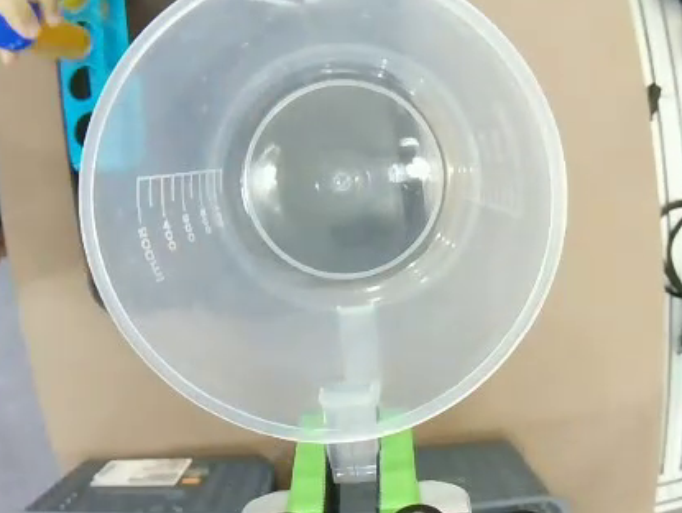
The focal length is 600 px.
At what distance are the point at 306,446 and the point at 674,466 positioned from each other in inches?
28.54

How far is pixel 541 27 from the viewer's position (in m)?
0.47

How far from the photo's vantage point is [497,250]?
0.14 meters

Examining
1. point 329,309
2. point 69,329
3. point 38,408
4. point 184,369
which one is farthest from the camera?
point 38,408

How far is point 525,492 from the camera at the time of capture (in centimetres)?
40.2

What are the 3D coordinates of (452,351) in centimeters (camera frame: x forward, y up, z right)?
(12.9, -2.1, 2.5)

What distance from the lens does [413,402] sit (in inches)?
4.68

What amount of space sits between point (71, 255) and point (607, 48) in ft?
1.69

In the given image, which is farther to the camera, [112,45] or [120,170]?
[112,45]

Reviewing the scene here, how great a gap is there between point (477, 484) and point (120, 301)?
38.9 cm

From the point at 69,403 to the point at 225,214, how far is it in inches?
17.48

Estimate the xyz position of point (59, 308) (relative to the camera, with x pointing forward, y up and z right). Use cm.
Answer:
(50.9, -4.6, -25.9)

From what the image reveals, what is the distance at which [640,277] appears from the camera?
49.6 cm

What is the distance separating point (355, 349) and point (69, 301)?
43.4 cm

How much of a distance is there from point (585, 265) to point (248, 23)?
0.45 metres

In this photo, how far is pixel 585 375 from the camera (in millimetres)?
507

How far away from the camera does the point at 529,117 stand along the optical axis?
0.352 feet

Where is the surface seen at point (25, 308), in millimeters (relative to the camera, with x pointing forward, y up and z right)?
(509, -47, -298)

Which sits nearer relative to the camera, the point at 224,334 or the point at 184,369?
the point at 184,369

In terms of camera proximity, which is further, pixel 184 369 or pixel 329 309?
pixel 329 309

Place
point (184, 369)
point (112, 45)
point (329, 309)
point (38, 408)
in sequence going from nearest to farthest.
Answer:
point (184, 369) < point (329, 309) < point (112, 45) < point (38, 408)

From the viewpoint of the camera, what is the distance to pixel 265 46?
136mm

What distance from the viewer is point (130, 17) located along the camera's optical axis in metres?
0.47
